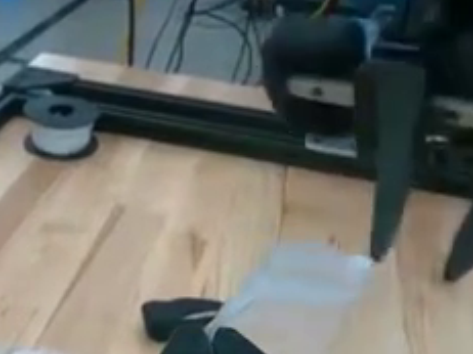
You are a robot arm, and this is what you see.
narrower than 13 cm, the small spool? Yes or no?
Answer: yes
